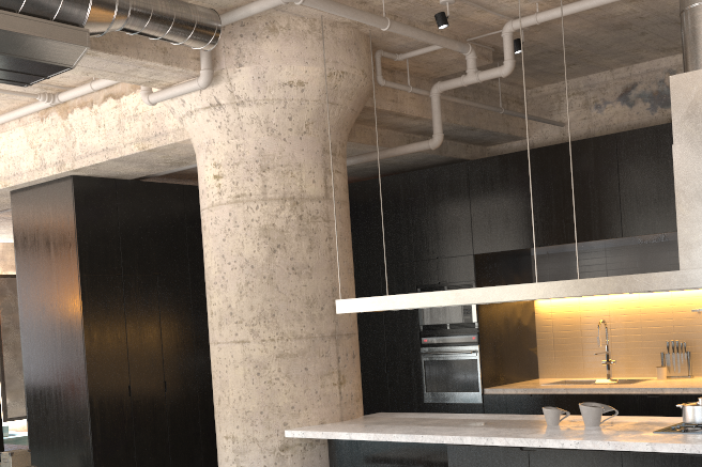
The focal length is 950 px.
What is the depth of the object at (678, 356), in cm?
835.9
